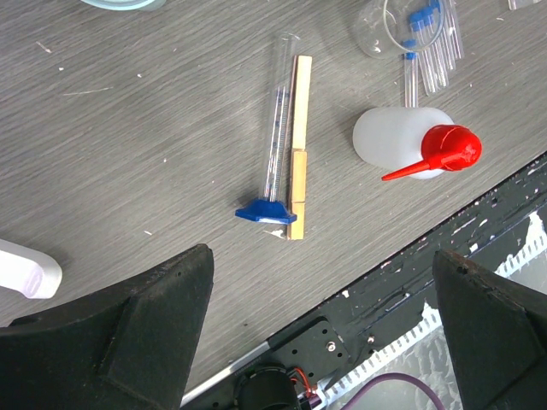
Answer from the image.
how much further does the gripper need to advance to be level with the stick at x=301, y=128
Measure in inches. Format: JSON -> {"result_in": 8.0}
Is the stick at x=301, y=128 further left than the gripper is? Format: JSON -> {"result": true}
